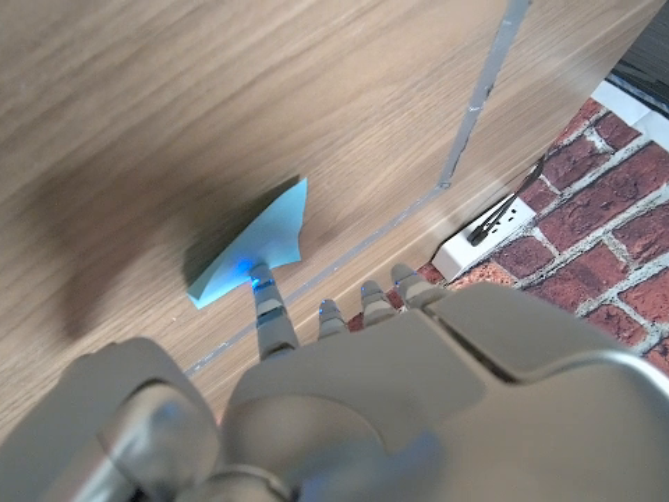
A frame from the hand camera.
- The light-blue square sticky note @ (252,250) is how far from the camera?
- around 17.4 centimetres
- Which sits further from the lens, pixel (283,84) or the wooden counter @ (57,113)?
- pixel (283,84)
- Pixel (166,85) or pixel (101,20), which one's closer?
- pixel (101,20)
